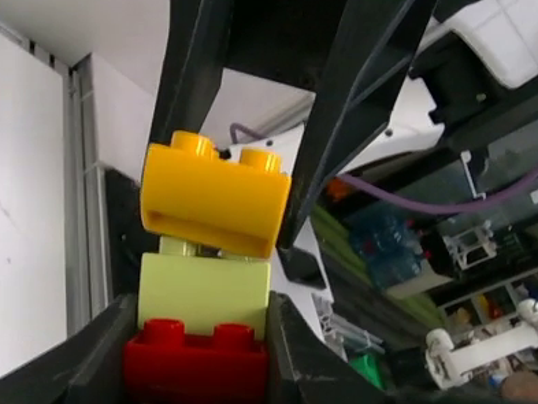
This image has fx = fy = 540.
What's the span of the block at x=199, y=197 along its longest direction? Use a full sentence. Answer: The overall length of the block at x=199, y=197 works out to 3.1 centimetres.
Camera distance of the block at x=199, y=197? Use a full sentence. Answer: Judging by eye, the block at x=199, y=197 is 11.7 centimetres from the camera.
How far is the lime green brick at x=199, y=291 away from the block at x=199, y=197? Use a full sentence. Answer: Measured point to point, the lime green brick at x=199, y=291 and the block at x=199, y=197 are 2.8 centimetres apart.
